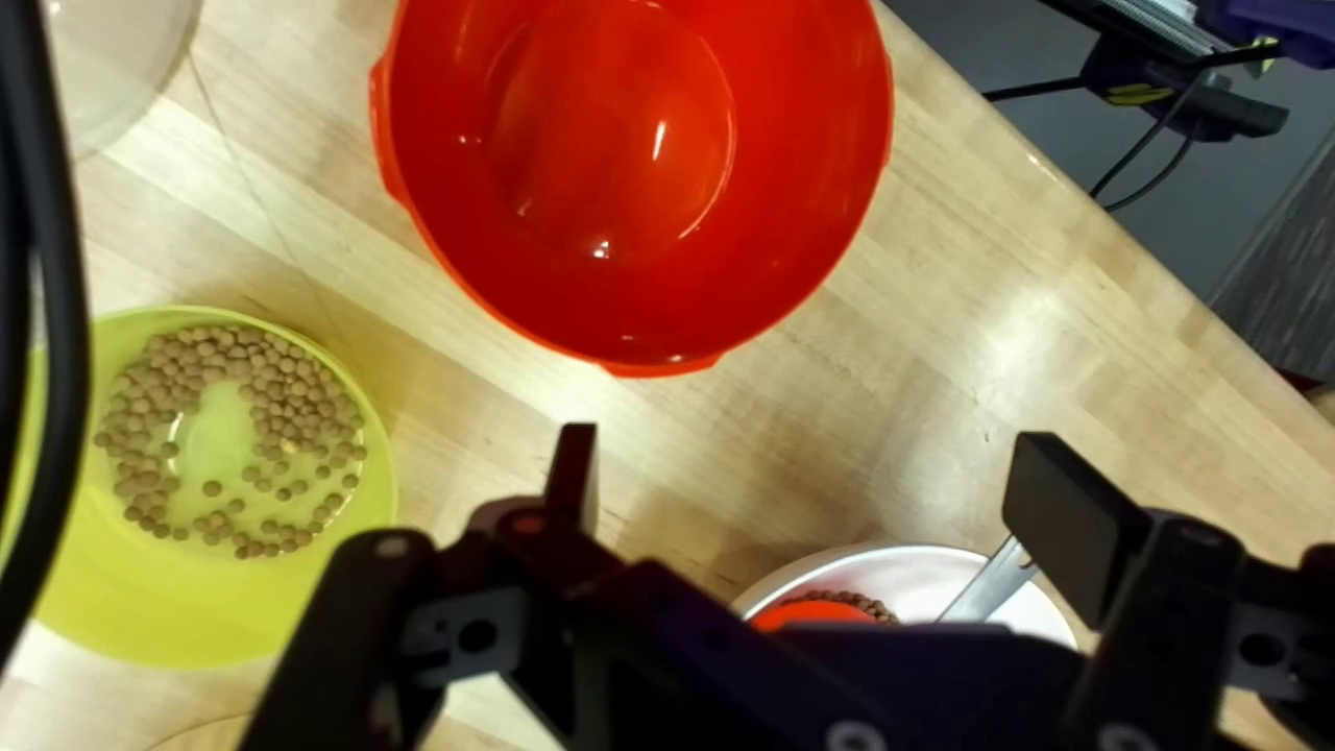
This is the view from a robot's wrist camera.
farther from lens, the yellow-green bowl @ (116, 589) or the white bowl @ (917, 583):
white bowl
